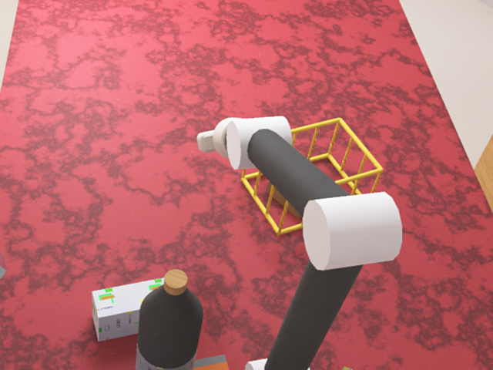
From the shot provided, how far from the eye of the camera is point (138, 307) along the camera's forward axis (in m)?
1.176

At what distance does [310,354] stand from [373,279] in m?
0.471

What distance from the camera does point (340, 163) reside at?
1.592 metres

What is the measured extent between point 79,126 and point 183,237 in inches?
14.50

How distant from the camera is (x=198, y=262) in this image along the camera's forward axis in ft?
4.421

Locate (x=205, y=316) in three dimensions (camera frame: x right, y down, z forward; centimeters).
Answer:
(-7.3, 23.2, 126.9)

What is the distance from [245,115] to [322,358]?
633 millimetres

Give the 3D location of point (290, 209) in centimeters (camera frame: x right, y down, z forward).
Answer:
(8.9, 4.9, 146.5)

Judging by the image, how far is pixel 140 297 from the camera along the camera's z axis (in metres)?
1.189

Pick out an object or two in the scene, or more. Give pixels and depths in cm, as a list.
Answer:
- bottle [169, 326]: 95.5 cm

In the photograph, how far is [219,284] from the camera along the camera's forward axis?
1320mm

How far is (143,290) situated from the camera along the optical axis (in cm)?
119.9

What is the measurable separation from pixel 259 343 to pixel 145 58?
0.813 meters

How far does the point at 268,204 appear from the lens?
142.3 cm

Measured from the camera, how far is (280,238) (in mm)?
1417

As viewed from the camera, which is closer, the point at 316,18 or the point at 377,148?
the point at 377,148

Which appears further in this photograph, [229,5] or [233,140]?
[229,5]

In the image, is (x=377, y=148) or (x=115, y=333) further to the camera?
(x=377, y=148)
